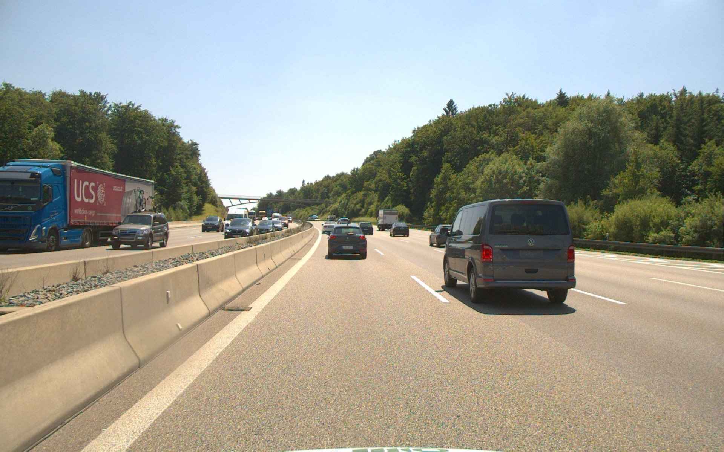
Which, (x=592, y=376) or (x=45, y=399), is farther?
(x=592, y=376)

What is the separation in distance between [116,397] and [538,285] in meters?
6.95

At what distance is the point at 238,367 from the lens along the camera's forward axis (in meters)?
6.58

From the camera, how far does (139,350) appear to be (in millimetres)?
6368

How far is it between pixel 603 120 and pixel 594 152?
3517 millimetres

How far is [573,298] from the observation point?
1115 centimetres

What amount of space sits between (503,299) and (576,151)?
64177 millimetres

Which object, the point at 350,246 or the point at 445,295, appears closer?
the point at 445,295

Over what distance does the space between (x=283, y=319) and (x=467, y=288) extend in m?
5.23

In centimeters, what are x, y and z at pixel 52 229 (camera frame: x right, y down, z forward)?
(-1429, 33, 2760)

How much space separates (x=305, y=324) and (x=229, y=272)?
144 inches

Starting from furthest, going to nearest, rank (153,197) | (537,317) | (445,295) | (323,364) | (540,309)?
(153,197), (445,295), (540,309), (537,317), (323,364)

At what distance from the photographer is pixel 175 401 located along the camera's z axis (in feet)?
17.1

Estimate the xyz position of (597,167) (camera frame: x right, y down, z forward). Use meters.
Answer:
(26.33, -5.99, 69.68)

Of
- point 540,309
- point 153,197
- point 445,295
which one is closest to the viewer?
point 540,309

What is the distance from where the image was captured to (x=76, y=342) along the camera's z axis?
5138 millimetres

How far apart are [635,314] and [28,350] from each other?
374 inches

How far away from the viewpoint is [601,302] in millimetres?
12165

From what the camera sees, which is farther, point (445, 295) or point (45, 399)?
point (445, 295)

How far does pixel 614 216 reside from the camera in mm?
53031

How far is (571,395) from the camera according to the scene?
5494 mm

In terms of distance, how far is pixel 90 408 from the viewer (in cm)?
491

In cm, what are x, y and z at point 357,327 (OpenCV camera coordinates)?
(-15, 148, 903)
